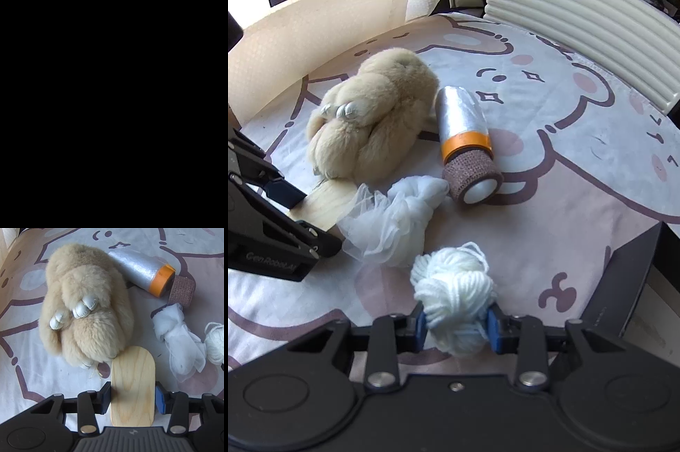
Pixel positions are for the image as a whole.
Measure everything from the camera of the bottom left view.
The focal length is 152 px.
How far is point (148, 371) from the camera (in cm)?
14.2
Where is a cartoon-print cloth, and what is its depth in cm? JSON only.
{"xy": [31, 374], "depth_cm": 17.3}
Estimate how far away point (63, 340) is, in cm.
14.6
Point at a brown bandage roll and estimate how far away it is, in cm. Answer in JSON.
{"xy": [182, 291], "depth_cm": 16.2}
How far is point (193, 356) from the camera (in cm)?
13.8
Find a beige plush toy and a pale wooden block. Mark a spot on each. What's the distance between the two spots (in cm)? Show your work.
Beige plush toy: at (84, 303), depth ≈ 12.3 cm
Pale wooden block: at (132, 386), depth ≈ 14.0 cm
Gap in the image plane ≈ 8.6 cm
Depth gap = 14.0 − 12.3 = 1.7 cm
Straight-line distance = √(gap in the image plane² + depth gap²) = √(8.6² + 1.7²) = 8.8 cm
